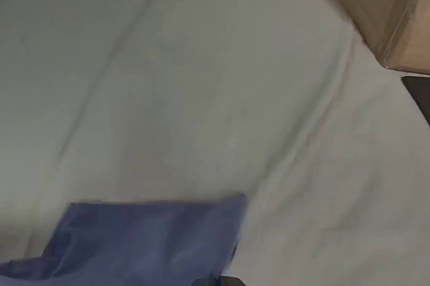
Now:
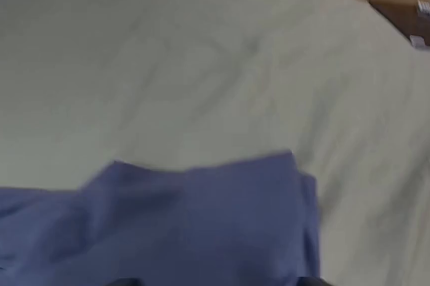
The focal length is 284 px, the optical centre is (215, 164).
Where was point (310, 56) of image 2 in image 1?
[310, 238]
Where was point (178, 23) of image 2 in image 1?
[119, 147]
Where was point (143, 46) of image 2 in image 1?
[69, 197]
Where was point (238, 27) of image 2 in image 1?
[207, 164]
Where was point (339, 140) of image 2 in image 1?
out of view
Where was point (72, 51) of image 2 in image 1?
out of view
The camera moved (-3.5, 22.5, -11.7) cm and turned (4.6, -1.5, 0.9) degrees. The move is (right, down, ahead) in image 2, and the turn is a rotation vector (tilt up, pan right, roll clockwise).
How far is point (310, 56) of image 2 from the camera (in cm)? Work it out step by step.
Match in image 1: (310, 238)
Lens distortion: too large to triangulate
Depth ≈ 34.4 cm
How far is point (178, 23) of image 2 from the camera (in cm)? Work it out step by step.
Match in image 1: (119, 147)
Lens distortion: too large to triangulate
Depth ≈ 40.5 cm
